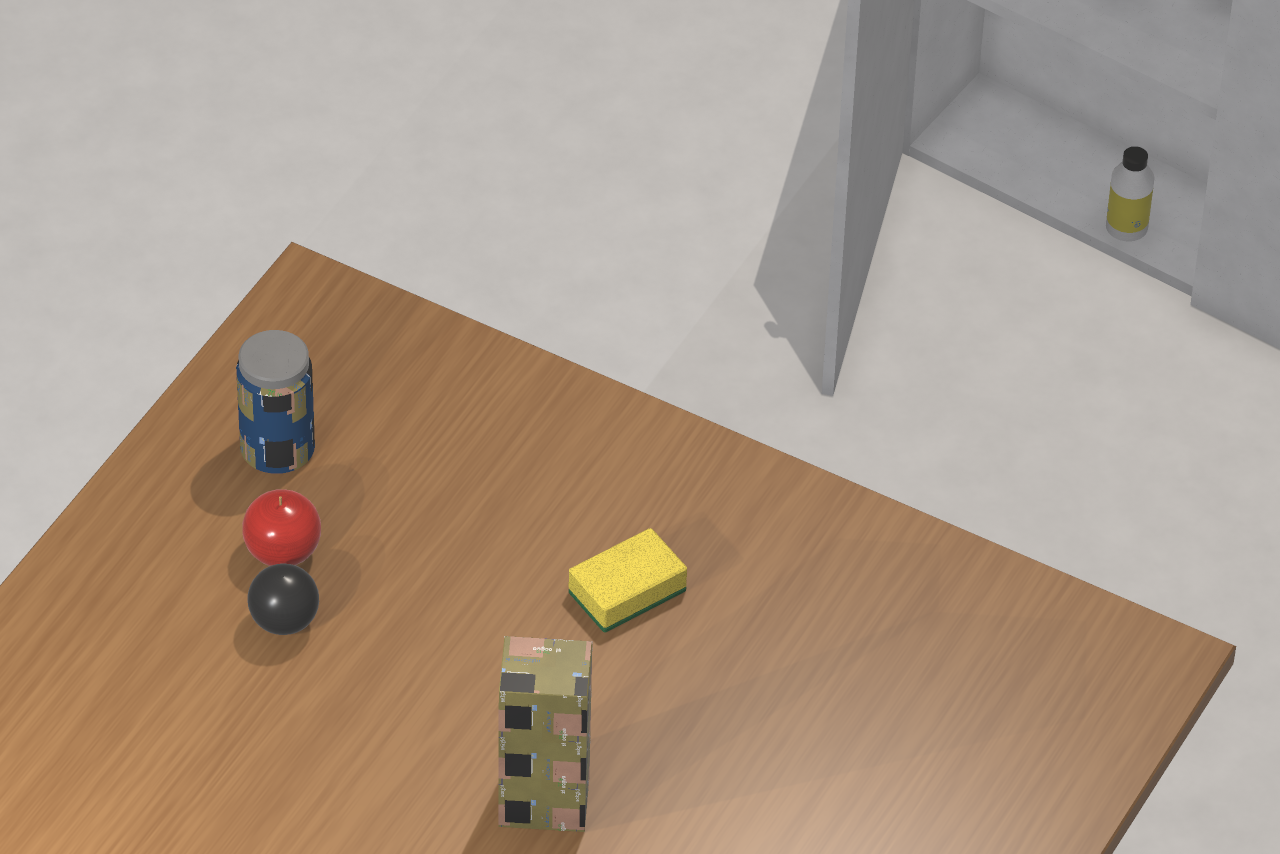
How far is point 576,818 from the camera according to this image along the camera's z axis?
4940 mm

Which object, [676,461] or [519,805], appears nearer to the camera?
[519,805]

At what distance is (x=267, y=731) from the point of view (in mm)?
5026

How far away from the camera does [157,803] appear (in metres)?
4.967

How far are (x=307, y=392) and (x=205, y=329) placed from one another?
55.59 inches

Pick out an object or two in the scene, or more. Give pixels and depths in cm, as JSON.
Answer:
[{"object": "sponge", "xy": [627, 580], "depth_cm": 511.1}, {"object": "ball", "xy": [283, 599], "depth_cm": 505.5}]

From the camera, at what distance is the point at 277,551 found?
511.5cm

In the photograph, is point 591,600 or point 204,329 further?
point 204,329

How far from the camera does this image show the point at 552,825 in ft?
16.240

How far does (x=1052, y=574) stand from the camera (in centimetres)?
517.2

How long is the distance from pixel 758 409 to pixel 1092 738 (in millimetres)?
1515

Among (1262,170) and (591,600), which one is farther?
(1262,170)

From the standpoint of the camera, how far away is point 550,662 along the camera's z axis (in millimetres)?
4836

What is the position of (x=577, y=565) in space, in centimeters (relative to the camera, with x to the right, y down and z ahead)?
(-5.8, 13.0, 512.2)

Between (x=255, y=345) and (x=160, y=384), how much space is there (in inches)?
53.44

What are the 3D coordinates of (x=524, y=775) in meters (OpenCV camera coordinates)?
(-0.103, 0.312, 4.899)

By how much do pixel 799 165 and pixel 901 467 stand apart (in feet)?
1.672

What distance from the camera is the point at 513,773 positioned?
4.898 meters
